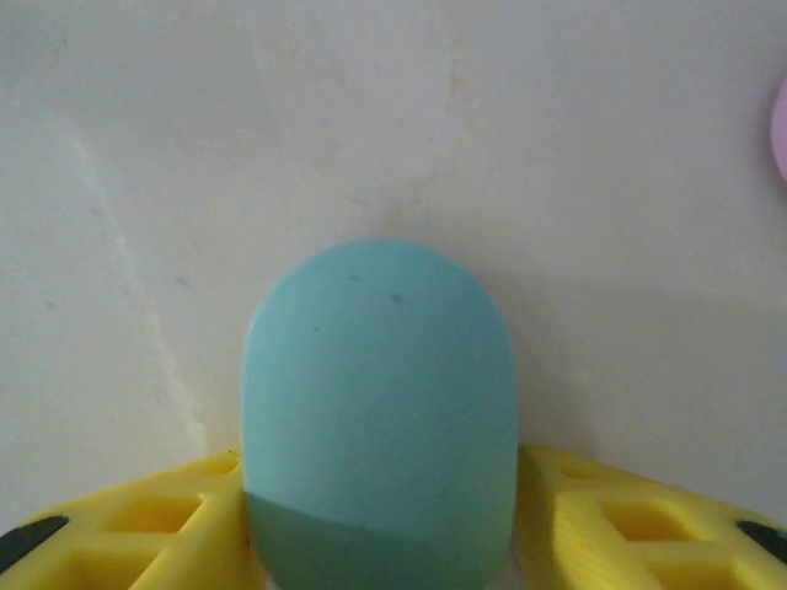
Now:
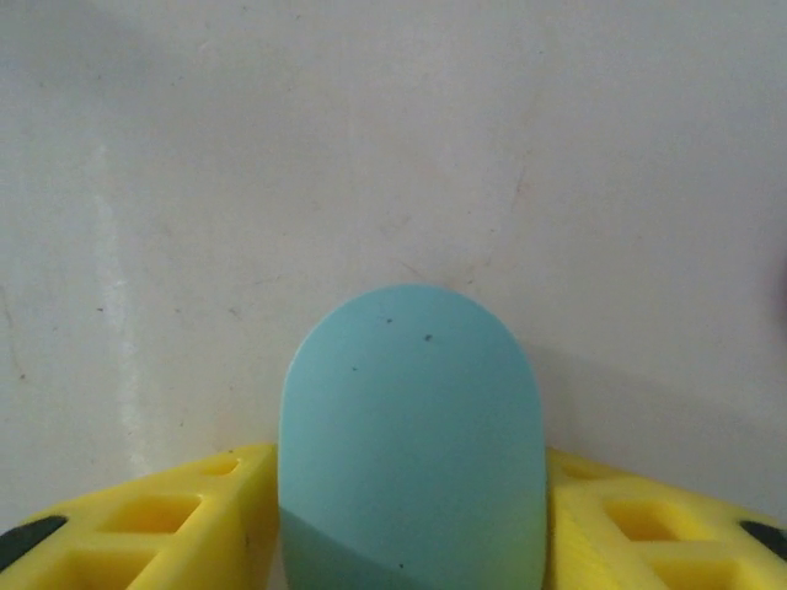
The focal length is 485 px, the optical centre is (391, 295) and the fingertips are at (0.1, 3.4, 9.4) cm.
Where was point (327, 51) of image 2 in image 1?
out of view
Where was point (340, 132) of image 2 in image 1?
[246, 65]
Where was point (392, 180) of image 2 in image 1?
[313, 106]
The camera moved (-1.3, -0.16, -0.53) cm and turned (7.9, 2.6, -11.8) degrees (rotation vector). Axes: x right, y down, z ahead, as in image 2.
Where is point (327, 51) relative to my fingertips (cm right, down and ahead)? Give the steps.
In image 1: out of view, so can't triangulate
Depth by eye ≈ 10.2 cm
Right of the camera = (x - centre x) · depth / focal length = (327 - 391) · 10.2 / 485 = -1.3 cm
Down from the camera = (y - centre y) · depth / focal length = (51 - 295) · 10.2 / 485 = -5.1 cm
From the fingertips = (right, down, depth) - fingertips = (-1.3, -5.1, 10.2) - (0.1, 3.4, 9.4) = (-1.4, -8.5, 0.8) cm
Between the fingers? no
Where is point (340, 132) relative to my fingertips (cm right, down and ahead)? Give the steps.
In image 1: (246, 65)
Lens distortion: small
Corrected for the turn = (246, 65) rotated by (-7.9, -2.6, 11.8) degrees = (272, 114)
Shift in x = 272 - 340 = -68 px
Pixels from centre = 272 - 391 = -119 px
Depth = (focal length · move right - pixels from centre · move ahead) / shift = (485 · (-1.3) - (-119) · (-0.53)) / (-68) = (-630.5 - 63.07) / (-68) = -693.57 / (-68) = 10.2 cm
Right of the camera = (x - centre x) · depth / focal length = (340 - 391) · 10.2 / 485 = -1.1 cm
Down from the camera = (y - centre y) · depth / focal length = (132 - 295) · 10.2 / 485 = -3.4 cm
From the fingertips = (right, down, depth) - fingertips = (-1.1, -3.4, 10.2) - (0.1, 3.4, 9.4) = (-1.2, -6.8, 0.8) cm
Between the fingers? no
